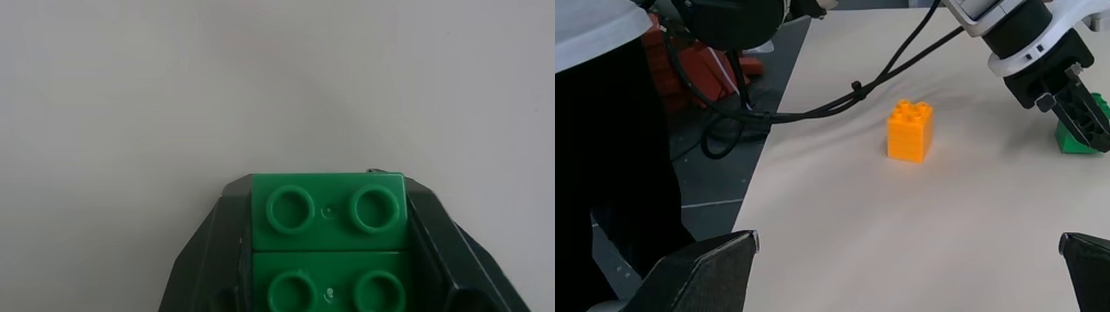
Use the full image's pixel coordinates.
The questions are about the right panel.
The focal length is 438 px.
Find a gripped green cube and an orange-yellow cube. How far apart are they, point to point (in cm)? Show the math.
Gripped green cube: at (1071, 145), depth ≈ 34.6 cm
Orange-yellow cube: at (911, 132), depth ≈ 33.6 cm
Difference across the image ≈ 12.8 cm
Depth difference = 34.6 - 33.6 = 1.0 cm
Straight-line distance = sqrt(difference across the image^2 + depth difference^2) = sqrt(12.8^2 + 1.0^2) = 12.8 cm
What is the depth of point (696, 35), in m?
0.277
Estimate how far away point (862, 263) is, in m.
0.273
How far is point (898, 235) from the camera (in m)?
0.292
